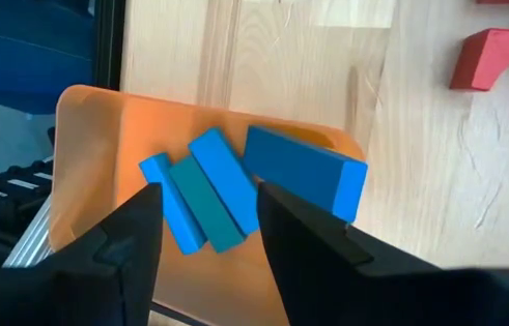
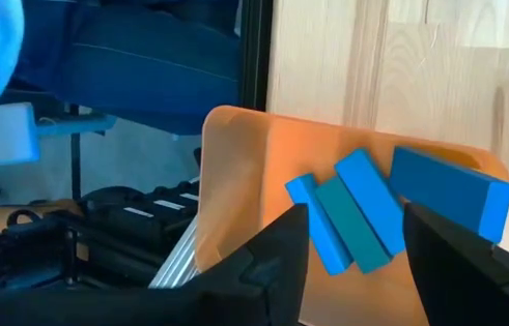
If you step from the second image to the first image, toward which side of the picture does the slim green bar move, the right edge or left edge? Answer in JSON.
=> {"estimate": "left edge"}
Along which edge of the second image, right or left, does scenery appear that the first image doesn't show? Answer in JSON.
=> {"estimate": "left"}
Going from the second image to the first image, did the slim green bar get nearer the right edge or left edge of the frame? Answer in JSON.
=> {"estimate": "left edge"}
